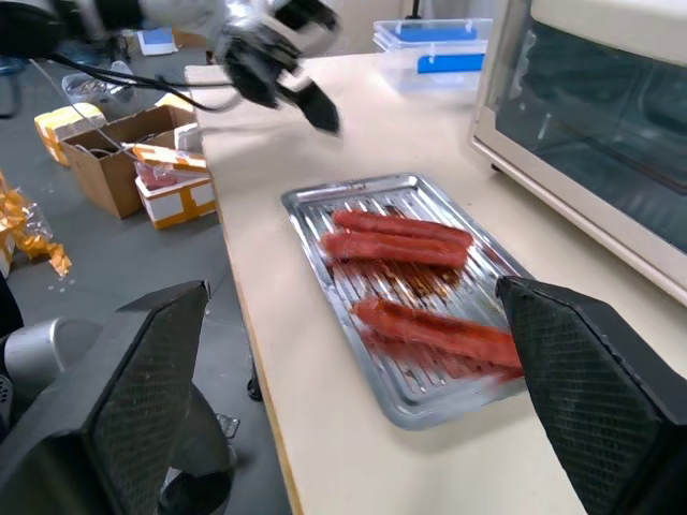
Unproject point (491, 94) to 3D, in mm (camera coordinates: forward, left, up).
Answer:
(380, -138, 147)

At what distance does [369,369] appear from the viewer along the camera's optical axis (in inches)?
9.39

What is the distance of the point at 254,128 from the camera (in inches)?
20.03

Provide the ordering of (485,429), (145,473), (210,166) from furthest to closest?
(210,166)
(485,429)
(145,473)

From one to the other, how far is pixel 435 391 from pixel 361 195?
0.208 meters

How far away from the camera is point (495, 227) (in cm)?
35.6

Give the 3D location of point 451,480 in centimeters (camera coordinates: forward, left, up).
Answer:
(19.7, -5.3, -10.4)

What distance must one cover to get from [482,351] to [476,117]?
0.253 meters

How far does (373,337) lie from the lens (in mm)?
255

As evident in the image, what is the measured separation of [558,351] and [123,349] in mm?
75

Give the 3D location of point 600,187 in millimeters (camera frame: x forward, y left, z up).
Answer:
(311, -194, 52)

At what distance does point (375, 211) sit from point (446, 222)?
0.061m

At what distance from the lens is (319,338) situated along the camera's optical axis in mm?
264

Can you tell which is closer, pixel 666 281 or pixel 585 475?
pixel 585 475

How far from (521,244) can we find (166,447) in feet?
1.048

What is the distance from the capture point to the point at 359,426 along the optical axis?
0.218 meters

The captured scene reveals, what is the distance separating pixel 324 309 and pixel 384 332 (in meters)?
0.054

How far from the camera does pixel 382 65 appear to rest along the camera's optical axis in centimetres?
64.0

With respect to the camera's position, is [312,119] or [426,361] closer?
[426,361]

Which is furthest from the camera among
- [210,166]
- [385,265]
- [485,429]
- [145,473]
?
[210,166]

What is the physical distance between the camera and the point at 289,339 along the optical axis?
0.862ft

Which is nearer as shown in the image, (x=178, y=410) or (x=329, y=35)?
(x=178, y=410)

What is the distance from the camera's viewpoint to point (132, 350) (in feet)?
0.217
